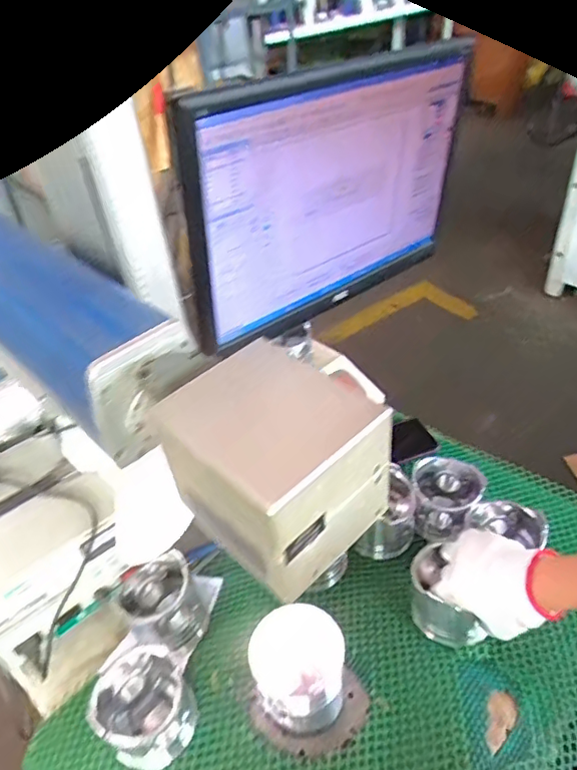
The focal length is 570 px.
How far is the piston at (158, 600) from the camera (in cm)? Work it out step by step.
Opposite edges: (147, 562), (188, 648)
Real size: about 11.4 cm
Apparent size = sqrt((188 - 147)^2 + (648 - 562)^2) = 95 px
Distance = focal length * real size / apparent size = 570 * 11.4 / 95 = 68.4 cm
